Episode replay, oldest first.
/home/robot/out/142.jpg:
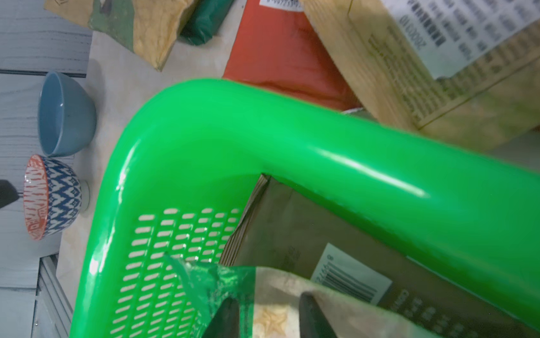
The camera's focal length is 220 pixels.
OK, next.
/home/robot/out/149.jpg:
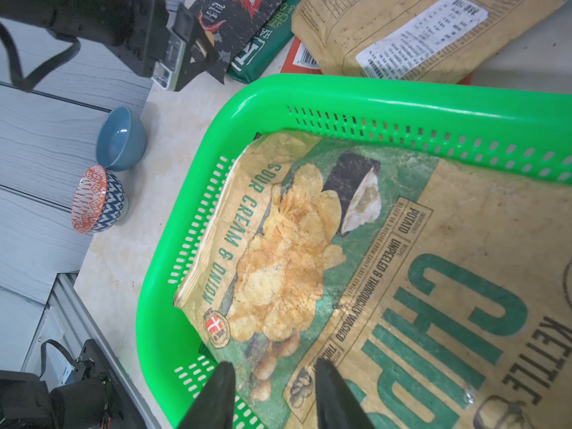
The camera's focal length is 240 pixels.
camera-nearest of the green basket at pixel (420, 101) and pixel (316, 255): green basket at pixel (420, 101)
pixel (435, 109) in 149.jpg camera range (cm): 13.7
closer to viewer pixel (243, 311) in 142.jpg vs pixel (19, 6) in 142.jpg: pixel (243, 311) in 142.jpg
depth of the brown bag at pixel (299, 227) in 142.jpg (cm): 10.9
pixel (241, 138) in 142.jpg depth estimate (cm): 7.8
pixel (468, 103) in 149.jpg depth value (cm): 12.9
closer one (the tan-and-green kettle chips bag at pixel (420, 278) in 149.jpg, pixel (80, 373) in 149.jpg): tan-and-green kettle chips bag at pixel (420, 278) in 149.jpg
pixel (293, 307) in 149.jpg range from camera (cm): 17.5
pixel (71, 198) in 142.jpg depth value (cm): 29.7
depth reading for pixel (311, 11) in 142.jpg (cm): 12.3
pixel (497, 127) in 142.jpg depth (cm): 8.8
